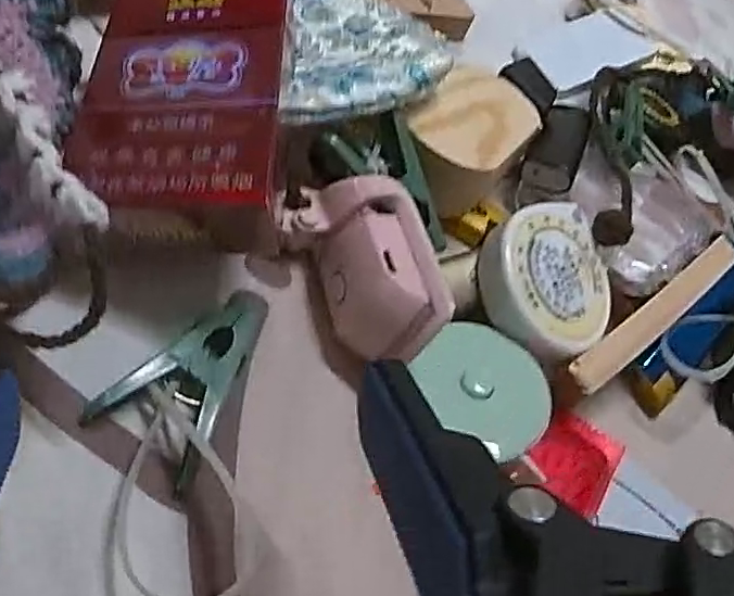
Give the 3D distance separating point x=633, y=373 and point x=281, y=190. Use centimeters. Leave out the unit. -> 14.8
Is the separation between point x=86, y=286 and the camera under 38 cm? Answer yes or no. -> yes
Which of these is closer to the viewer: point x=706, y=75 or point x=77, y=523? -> point x=77, y=523
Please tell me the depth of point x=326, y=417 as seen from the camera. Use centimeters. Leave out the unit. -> 17.8
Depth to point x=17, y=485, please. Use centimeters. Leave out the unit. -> 13.1
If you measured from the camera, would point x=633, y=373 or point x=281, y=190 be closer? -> point x=281, y=190
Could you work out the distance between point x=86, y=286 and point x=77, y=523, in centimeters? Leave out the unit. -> 6.4
